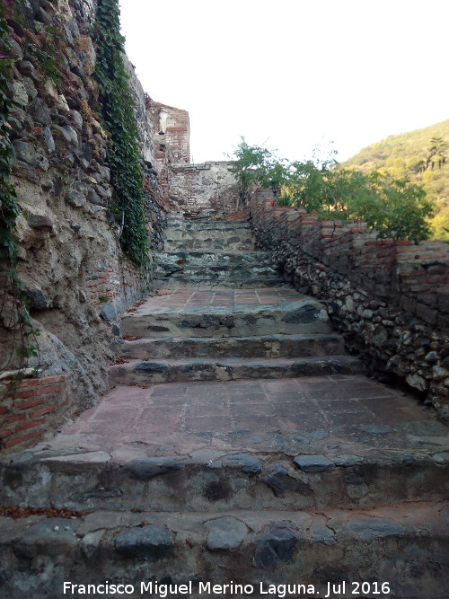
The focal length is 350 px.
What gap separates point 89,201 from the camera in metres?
3.01

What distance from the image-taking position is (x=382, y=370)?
275 cm

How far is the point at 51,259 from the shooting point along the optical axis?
2344 millimetres

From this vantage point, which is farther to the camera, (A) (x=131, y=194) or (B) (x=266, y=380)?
(A) (x=131, y=194)

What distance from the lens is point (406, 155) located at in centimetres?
1555

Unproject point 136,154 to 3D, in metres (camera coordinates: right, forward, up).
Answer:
(-1.02, 3.99, 1.67)

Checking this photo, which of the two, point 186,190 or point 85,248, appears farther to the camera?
point 186,190

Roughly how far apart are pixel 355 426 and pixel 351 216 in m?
3.37

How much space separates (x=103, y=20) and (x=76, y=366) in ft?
11.5

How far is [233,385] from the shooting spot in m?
2.84

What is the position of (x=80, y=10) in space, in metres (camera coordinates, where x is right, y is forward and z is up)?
(-1.28, 3.06, 2.56)

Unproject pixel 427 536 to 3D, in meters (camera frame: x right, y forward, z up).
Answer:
(0.92, 1.56, -1.07)

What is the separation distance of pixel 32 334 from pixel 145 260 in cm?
254

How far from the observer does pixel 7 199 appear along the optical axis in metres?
1.87

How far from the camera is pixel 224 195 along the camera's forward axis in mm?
9906

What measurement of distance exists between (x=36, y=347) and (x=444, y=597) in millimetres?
2334

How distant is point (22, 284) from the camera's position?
198 cm

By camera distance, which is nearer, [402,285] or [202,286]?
[402,285]

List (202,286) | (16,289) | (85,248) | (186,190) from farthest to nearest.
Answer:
(186,190) > (202,286) > (85,248) > (16,289)

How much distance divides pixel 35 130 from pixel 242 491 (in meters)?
2.50

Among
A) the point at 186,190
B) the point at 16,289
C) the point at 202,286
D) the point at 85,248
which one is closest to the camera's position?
the point at 16,289

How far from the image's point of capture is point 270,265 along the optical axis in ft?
18.6

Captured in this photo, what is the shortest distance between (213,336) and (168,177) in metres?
7.14
